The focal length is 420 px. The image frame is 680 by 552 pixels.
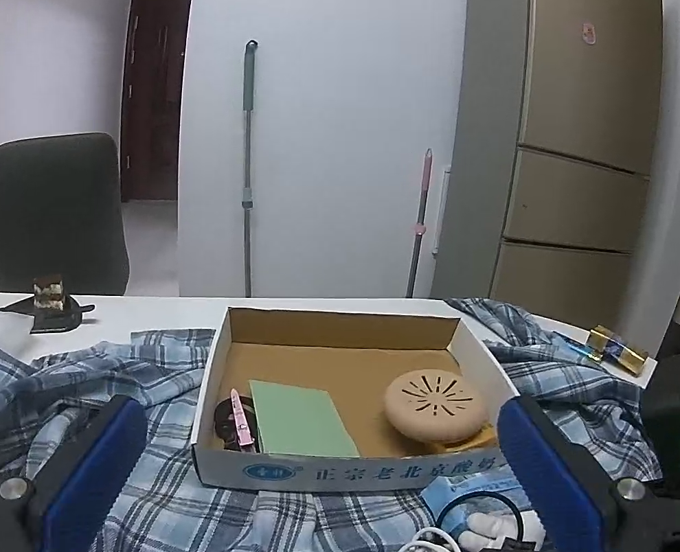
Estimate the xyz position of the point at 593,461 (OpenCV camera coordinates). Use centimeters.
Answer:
(5.6, 4.0, 7.4)

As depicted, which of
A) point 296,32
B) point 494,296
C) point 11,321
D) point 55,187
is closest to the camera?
point 11,321

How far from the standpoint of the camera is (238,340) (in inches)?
15.81

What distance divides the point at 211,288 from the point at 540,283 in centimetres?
112.5

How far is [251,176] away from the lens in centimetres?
138.4

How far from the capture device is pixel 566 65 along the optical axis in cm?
88.2

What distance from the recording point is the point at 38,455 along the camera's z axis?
198 mm

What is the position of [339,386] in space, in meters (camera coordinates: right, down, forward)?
(0.000, 0.098, 0.363)

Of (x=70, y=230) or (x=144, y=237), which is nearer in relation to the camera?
(x=70, y=230)

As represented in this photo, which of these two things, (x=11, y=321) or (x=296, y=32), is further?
(x=296, y=32)

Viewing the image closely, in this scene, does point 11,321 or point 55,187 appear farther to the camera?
point 55,187

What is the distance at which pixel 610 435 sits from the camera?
30.1 cm

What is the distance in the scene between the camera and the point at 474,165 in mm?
1254

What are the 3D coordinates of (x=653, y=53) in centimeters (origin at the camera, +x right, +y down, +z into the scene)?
(95.5, -66.8, 87.6)

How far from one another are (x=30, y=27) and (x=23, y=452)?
9.038 feet

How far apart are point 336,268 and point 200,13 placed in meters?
1.035

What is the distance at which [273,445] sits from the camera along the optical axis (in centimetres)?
25.6

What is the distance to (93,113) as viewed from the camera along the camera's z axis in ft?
9.539

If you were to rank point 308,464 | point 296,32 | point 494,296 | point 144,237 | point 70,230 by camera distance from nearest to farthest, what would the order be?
point 308,464
point 70,230
point 494,296
point 296,32
point 144,237

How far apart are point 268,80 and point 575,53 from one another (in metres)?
0.947

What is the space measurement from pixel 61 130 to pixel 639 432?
3.320 metres

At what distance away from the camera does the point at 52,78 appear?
213.4 cm

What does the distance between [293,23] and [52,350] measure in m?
1.265
